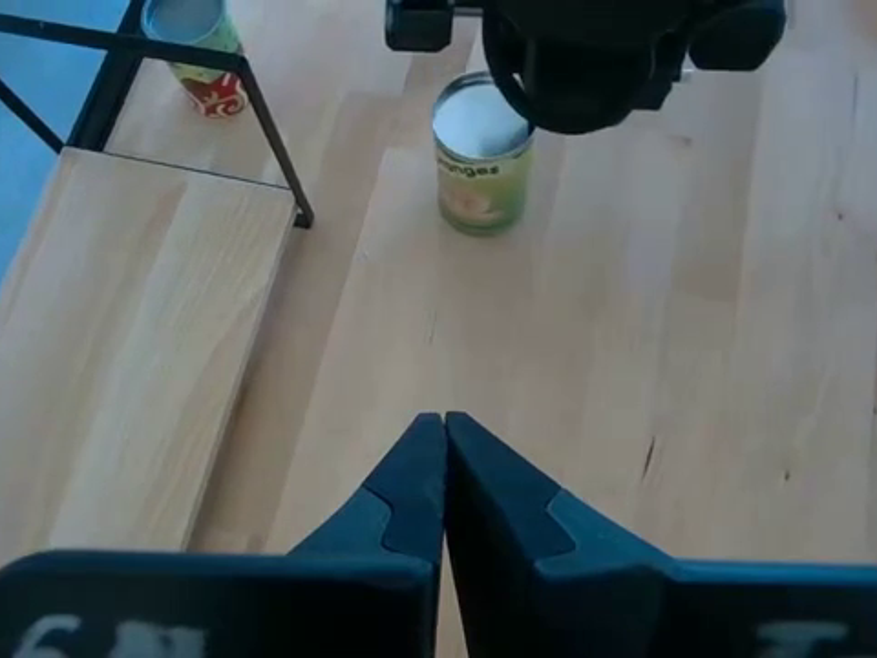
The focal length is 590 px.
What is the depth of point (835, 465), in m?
0.389
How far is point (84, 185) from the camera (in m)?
0.452
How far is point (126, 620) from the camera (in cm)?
3.6
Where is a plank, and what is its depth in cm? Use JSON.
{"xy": [79, 432], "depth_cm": 39.9}
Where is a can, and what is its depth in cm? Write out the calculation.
Position in the image: (481, 130)
Opposite edges: (483, 72), (483, 234)
Apparent size = 234 − 72 = 162 px
Real size ≈ 11.4 cm
Distance from the camera = focal length × real size ÷ apparent size = 590 × 11.4 ÷ 162 = 41.5 cm
